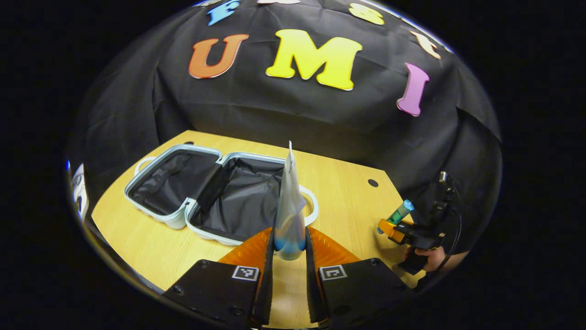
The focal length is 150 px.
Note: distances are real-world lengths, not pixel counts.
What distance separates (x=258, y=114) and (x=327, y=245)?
0.572 meters

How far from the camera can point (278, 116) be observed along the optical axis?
54.5cm

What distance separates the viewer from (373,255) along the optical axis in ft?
0.847

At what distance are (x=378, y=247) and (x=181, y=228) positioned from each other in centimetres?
48.3

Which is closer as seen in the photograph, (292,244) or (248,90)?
(292,244)

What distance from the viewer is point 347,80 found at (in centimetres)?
42.2

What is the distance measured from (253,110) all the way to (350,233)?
59.4 centimetres

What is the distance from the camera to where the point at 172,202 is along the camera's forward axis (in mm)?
238

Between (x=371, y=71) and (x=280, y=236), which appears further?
(x=371, y=71)

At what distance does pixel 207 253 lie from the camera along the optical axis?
0.202 metres

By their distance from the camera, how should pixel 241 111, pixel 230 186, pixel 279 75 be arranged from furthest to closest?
pixel 241 111, pixel 279 75, pixel 230 186

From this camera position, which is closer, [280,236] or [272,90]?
[280,236]

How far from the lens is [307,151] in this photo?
63.0 cm

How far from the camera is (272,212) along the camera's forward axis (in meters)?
0.325

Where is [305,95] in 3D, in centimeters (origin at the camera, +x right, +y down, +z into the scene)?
(5.0, -30.2, 48.2)

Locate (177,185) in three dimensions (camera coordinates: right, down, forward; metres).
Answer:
(-0.297, 0.056, 0.289)

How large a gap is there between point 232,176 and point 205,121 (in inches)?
16.33

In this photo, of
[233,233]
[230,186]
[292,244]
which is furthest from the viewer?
[230,186]

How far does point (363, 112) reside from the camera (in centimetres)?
48.2

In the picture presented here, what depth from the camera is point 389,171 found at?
62.6 cm

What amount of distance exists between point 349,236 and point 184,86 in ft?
3.178

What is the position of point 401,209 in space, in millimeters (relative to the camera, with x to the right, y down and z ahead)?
(251, 111, 252)

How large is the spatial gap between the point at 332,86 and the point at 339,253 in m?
0.557
